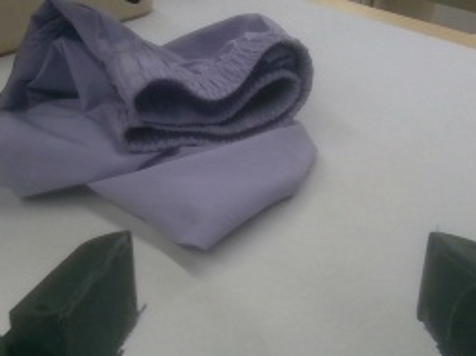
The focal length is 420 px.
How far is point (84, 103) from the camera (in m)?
0.257
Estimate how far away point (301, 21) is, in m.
0.445
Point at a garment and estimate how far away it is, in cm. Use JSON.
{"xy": [162, 115], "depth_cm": 23.3}
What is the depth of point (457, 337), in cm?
8.1
